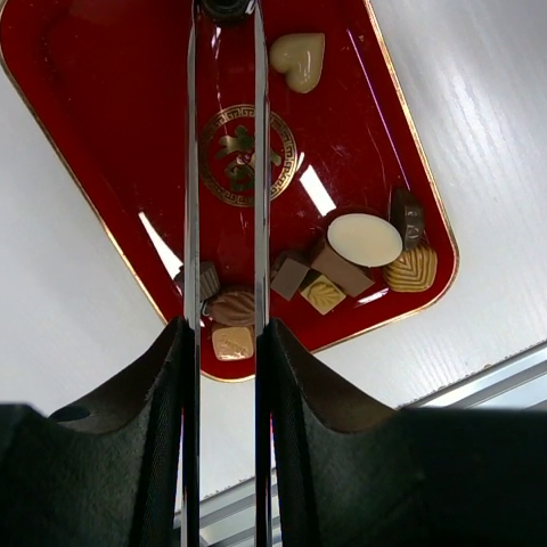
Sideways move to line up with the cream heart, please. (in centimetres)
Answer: 3.4cm right
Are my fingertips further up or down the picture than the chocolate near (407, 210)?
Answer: down
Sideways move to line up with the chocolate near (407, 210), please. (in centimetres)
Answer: 9.4cm right
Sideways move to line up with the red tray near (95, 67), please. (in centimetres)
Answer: 6.9cm left
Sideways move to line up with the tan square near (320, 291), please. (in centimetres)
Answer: 5.2cm right
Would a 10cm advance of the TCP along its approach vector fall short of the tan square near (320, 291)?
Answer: no
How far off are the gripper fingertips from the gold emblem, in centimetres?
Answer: 12.6cm
